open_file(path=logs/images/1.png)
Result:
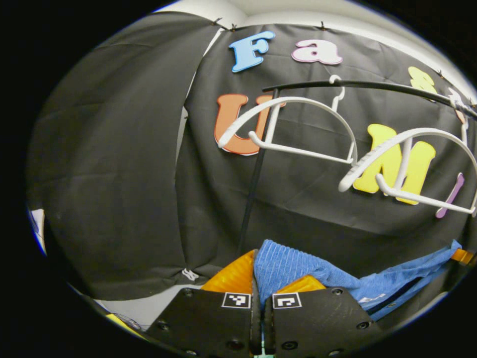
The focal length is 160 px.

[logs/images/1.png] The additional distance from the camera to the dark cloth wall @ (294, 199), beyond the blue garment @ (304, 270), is 458mm.
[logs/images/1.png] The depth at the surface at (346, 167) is 443mm.
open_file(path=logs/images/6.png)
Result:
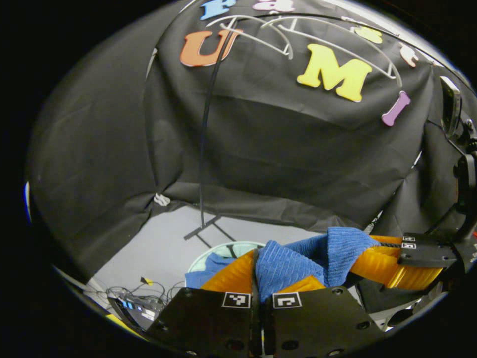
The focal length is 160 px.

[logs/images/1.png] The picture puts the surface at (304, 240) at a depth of 553mm.
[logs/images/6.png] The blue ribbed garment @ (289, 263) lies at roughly 98mm from the camera.
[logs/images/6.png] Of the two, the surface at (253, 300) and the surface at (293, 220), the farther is the surface at (293, 220).
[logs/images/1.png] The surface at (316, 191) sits 503mm from the camera.
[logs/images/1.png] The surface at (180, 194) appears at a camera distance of 788mm.
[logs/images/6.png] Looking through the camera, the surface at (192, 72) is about 577mm away.
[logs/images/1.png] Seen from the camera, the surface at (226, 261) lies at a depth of 817mm.
